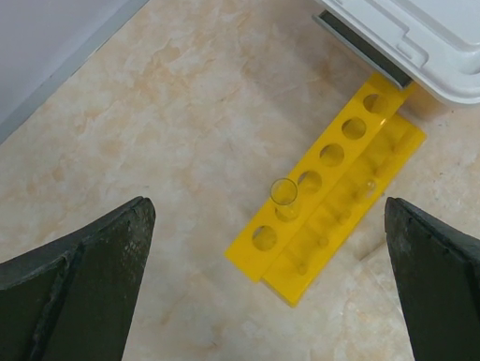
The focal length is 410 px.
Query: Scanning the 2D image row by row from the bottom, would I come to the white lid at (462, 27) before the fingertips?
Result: no
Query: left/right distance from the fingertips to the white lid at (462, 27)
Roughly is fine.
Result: right 151 millimetres
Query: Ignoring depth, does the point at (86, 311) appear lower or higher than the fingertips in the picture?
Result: lower
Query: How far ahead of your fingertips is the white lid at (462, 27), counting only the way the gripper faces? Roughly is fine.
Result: about 195 millimetres
